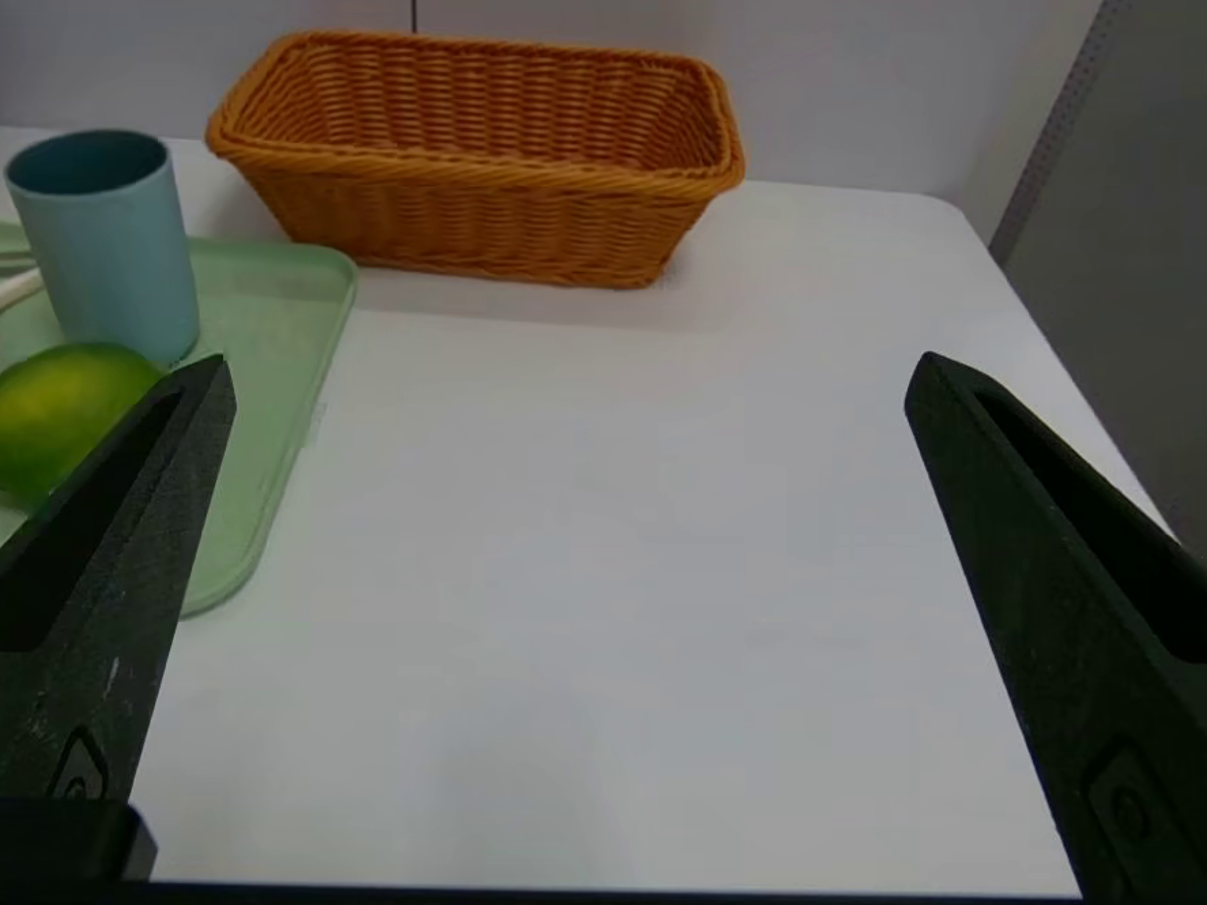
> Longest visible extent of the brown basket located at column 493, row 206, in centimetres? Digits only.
27.9
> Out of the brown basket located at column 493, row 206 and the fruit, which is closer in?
fruit
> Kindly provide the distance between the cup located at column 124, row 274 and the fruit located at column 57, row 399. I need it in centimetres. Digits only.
8.3
